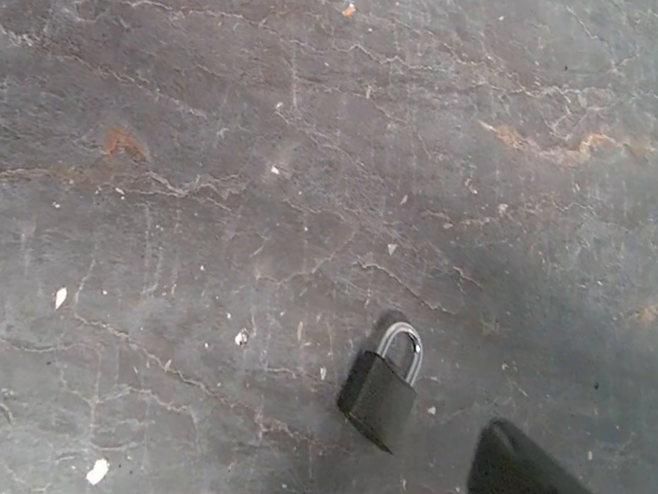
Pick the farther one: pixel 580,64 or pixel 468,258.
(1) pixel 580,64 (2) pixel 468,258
1
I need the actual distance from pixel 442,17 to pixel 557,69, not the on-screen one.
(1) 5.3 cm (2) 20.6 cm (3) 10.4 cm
3
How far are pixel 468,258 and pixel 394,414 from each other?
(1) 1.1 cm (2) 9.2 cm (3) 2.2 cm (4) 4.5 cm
2
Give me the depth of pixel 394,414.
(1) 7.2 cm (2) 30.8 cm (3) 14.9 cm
2
